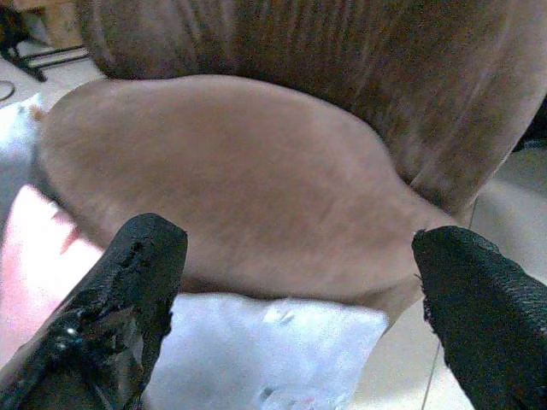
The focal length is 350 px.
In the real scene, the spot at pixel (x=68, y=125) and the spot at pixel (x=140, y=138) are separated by 14.3 cm, point to point.
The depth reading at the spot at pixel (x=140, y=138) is 52.6 cm.
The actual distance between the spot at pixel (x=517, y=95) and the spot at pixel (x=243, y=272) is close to 39.9 cm.
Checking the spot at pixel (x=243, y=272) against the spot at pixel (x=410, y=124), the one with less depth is the spot at pixel (x=243, y=272).
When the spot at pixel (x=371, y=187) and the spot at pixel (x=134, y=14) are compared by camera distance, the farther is the spot at pixel (x=134, y=14).
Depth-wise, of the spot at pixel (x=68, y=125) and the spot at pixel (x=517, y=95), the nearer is the spot at pixel (x=517, y=95).
